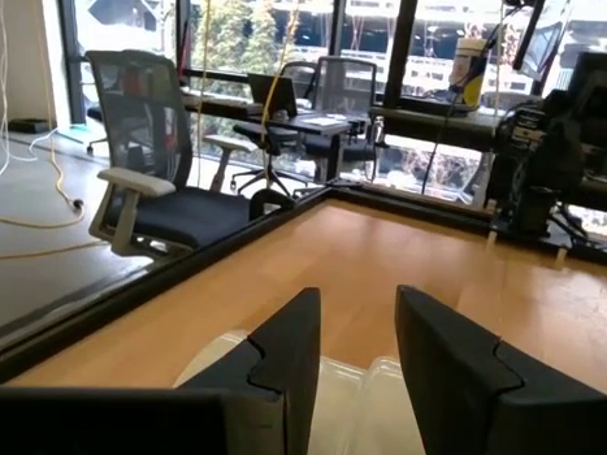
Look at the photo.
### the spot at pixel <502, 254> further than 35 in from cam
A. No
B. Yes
A

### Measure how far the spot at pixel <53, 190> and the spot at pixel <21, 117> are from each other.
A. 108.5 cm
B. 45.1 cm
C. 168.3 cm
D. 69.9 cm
C

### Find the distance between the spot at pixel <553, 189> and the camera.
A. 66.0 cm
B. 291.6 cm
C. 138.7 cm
A

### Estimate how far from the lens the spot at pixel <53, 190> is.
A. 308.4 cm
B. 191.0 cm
A

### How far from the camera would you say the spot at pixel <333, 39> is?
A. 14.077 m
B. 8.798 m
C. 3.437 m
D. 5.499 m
C

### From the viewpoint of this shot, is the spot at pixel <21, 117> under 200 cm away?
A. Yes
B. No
B

